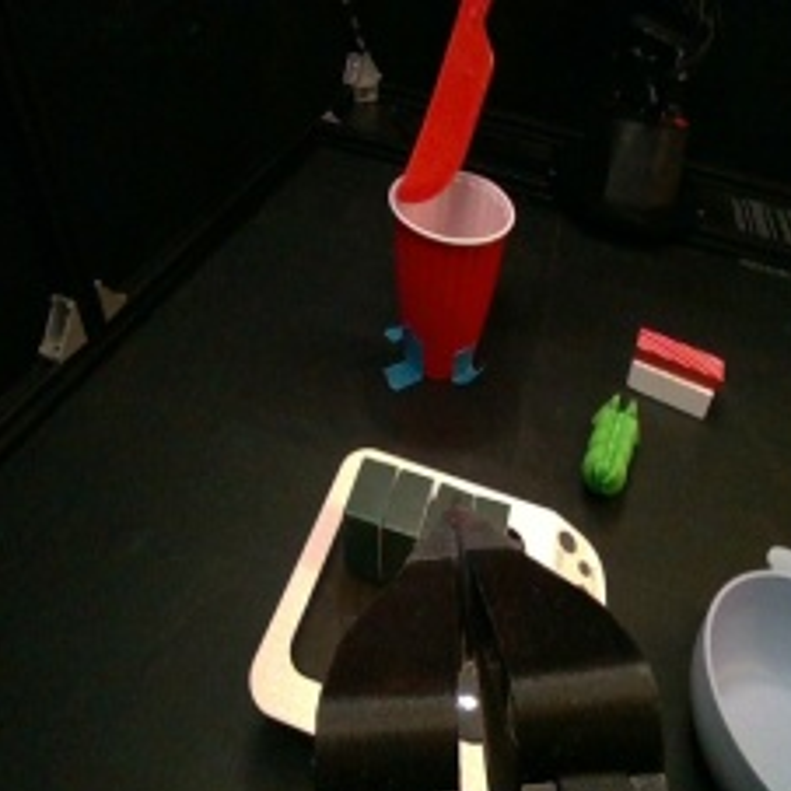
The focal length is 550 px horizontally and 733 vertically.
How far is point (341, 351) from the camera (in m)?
0.483
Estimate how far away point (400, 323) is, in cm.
51.5
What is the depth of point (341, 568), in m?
0.317
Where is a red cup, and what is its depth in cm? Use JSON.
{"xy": [449, 246], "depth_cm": 40.2}
